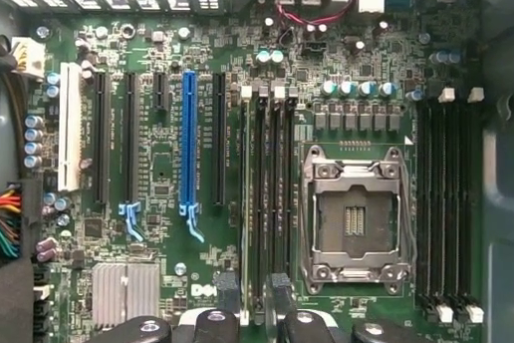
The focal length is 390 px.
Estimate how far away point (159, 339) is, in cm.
9.4
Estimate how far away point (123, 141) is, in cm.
27.3
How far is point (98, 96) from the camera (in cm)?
26.8
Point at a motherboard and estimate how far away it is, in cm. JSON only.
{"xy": [250, 145], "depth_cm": 27.4}
